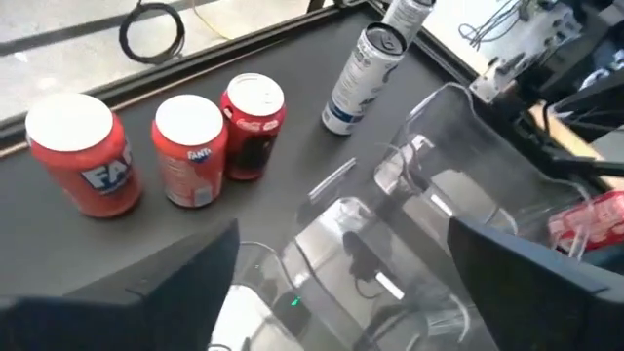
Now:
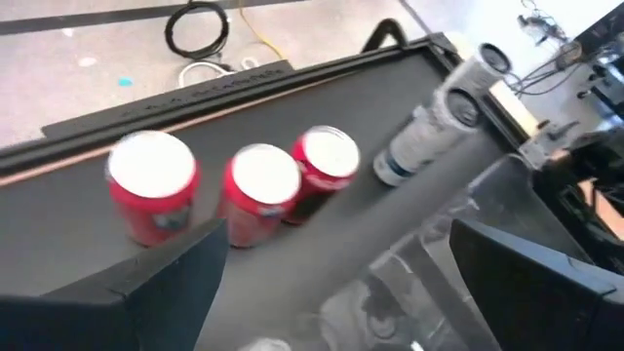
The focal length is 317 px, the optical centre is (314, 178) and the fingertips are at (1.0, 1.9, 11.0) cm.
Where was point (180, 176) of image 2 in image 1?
[101, 130]
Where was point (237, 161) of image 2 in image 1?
[158, 110]
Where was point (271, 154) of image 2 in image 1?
[192, 101]
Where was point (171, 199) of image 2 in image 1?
[93, 151]
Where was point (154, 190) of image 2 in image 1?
[74, 144]
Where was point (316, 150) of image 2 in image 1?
[240, 95]
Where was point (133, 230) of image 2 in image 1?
[78, 202]
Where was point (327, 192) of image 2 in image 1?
[260, 135]
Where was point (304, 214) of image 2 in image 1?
[251, 166]
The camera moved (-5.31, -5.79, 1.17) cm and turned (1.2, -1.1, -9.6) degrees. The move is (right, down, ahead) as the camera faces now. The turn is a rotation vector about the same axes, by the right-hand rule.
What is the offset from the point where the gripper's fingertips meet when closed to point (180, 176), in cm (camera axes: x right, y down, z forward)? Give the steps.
Same point in image 1: (101, 130)
Lens distortion: small
Without the rotation = (101, 130) rotated by (-1.2, 1.1, 9.6) degrees = (121, 104)
Parallax in y = 104 − 176 = -72 px
Pixels from centre = 104 − 178 = -74 px
Depth = (focal length × move down − pixels from centre × move ahead) ÷ parallax = (317 × (-5.79) − (-74) × 1.17) ÷ (-72) = (-1835.43 − (-86.58)) ÷ (-72) = -1748.85 ÷ (-72) = 24.3 cm
Right of the camera = (x − centre x) × depth ÷ focal length = (180 − 314) × 24.3 ÷ 317 = -10.3 cm
Down from the camera = (y − centre y) × depth ÷ focal length = (176 − 178) × 24.3 ÷ 317 = -0.2 cm
Offset = (right, down, depth) − fingertips = (-10.3, -0.2, 24.3) − (1.0, 1.9, 11.0) = (-11.3, -2.1, 13.3) cm
Would the fingertips close on that exact spot? no
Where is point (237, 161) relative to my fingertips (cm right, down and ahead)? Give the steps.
Same point in image 1: (158, 110)
Lens distortion: small
Without the rotation = (158, 110) rotated by (-1.2, 1.1, 9.6) degrees = (179, 93)
Parallax in y = 93 − 161 = -68 px
Pixels from centre = 93 − 178 = -85 px
Depth = (focal length × move down − pixels from centre × move ahead) ÷ parallax = (317 × (-5.79) − (-85) × 1.17) ÷ (-68) = (-1835.43 − (-99.45)) ÷ (-68) = -1735.98 ÷ (-68) = 25.5 cm
Right of the camera = (x − centre x) × depth ÷ focal length = (237 − 314) × 25.5 ÷ 317 = -6.2 cm
Down from the camera = (y − centre y) × depth ÷ focal length = (161 − 178) × 25.5 ÷ 317 = -1.4 cm
Offset = (right, down, depth) − fingertips = (-6.2, -1.4, 25.5) − (1.0, 1.9, 11.0) = (-7.2, -3.3, 14.5) cm
Would the fingertips close on that exact spot? no
